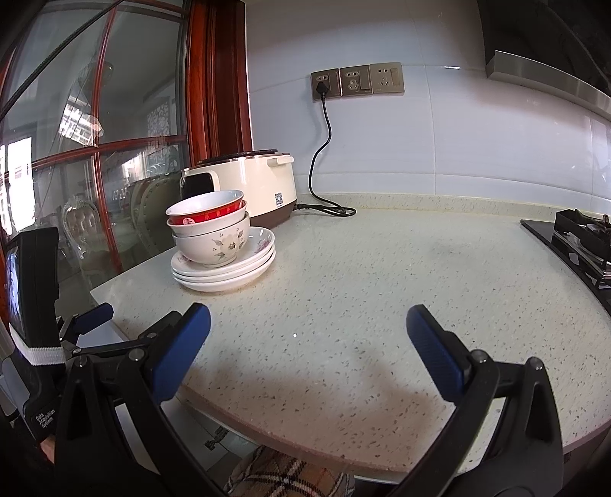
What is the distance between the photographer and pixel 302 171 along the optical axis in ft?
2.07

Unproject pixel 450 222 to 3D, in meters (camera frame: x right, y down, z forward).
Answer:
(0.297, -0.043, 0.418)

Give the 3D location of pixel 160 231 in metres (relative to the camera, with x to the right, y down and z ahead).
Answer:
(-0.424, -0.035, 0.572)

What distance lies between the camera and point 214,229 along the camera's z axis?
0.756ft

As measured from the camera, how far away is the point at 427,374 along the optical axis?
0.399ft

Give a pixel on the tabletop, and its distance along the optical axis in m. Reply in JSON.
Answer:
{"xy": [363, 275], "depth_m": 0.262}

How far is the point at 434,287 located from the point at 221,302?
0.748ft

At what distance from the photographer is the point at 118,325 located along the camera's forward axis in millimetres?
186

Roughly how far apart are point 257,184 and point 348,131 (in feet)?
0.97

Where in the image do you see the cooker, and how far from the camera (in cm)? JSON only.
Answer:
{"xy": [263, 179], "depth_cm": 41.9}

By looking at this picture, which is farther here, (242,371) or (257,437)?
(242,371)

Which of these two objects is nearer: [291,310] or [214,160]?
[291,310]

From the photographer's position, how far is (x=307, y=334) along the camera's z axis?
0.18 metres

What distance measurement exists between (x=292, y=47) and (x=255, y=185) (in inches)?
18.90

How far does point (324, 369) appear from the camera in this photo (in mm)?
142

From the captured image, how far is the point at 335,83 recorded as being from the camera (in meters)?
0.50

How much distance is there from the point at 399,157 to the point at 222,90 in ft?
1.86

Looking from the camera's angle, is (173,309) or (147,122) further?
(147,122)

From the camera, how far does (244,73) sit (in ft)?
1.89
